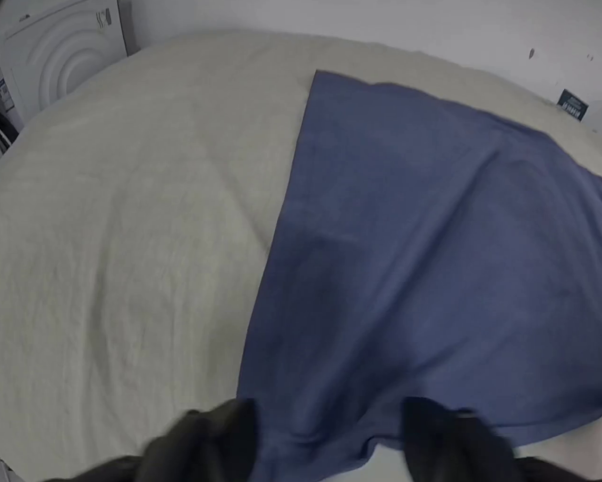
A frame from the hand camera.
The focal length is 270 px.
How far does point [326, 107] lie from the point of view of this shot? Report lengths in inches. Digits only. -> 12.6
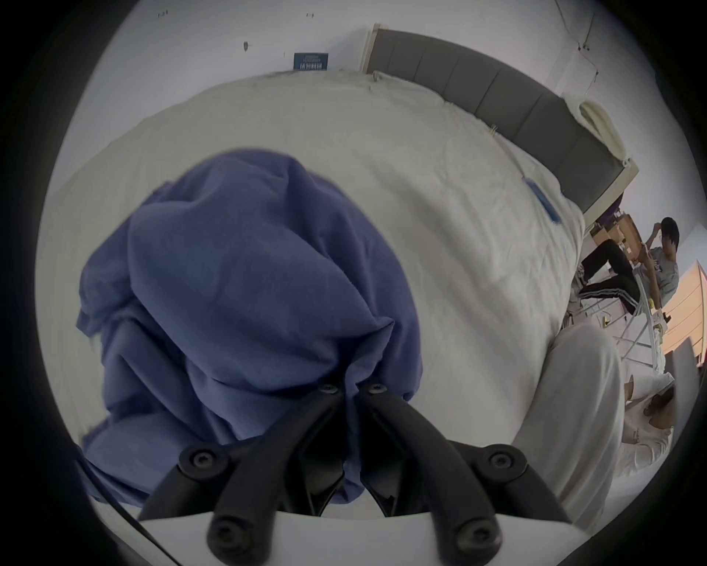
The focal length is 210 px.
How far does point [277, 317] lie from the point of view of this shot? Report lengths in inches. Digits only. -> 3.9
